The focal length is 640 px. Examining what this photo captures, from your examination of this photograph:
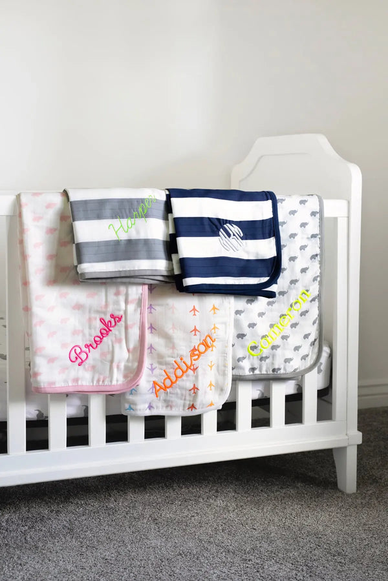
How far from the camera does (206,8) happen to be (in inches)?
80.0

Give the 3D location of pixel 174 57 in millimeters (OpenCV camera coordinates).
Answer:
(-60, -739, 2029)

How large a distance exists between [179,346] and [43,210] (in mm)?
384

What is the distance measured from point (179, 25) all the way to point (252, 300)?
1.09 metres

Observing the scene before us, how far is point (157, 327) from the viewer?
1.30 metres

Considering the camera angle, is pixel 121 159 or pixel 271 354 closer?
pixel 271 354

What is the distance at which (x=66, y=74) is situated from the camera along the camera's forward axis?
1935 millimetres

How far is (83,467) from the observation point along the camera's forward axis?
131 cm

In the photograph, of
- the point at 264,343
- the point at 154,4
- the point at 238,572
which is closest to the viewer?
the point at 238,572

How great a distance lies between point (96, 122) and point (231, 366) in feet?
3.25

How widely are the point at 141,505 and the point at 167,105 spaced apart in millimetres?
1236

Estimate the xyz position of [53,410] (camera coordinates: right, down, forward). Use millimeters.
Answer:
(-280, 240, 1279)

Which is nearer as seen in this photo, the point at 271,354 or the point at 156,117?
the point at 271,354

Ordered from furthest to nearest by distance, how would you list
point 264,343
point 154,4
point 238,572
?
point 154,4, point 264,343, point 238,572

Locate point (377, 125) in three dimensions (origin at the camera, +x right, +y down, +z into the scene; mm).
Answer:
(631, -567, 2195)

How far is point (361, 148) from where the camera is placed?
2.19m

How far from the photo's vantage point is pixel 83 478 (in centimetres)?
159

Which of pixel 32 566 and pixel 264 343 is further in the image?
pixel 264 343

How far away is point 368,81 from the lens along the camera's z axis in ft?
7.16

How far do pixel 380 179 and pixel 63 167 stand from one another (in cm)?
107

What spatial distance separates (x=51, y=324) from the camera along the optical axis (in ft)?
4.00

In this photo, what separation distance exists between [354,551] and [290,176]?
1.00m

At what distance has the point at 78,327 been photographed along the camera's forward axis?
1.24 meters
